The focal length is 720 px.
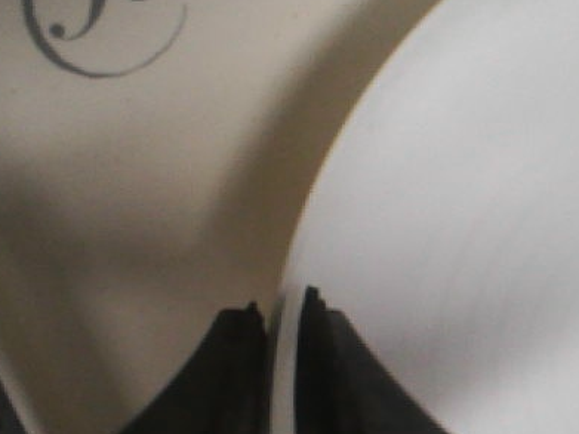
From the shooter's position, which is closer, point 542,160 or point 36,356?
point 36,356

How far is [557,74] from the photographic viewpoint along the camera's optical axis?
0.526 ft

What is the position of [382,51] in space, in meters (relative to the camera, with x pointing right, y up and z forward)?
(0.019, 0.035, 0.151)

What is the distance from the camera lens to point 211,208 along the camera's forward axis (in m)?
0.141

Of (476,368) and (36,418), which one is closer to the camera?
(36,418)

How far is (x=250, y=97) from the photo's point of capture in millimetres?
143

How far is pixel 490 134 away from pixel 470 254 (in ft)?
0.087

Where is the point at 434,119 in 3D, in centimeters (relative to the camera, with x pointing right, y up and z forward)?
(3.1, 2.1, 15.3)

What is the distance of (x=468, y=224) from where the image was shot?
158 millimetres

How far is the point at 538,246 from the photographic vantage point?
0.536ft

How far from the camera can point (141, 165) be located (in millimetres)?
137

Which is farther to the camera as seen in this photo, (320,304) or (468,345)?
(468,345)

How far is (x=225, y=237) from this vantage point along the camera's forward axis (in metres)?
0.142

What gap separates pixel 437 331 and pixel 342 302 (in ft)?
0.079

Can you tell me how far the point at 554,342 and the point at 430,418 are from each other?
0.088 meters

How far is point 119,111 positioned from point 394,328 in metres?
0.071

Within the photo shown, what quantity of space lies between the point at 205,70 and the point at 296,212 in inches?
1.31

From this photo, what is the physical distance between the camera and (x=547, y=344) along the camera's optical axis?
0.544ft

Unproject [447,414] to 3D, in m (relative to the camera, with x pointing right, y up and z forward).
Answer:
(0.034, -0.042, 0.158)

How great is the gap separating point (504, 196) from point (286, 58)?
5.7 centimetres

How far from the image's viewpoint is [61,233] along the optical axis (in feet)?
0.440
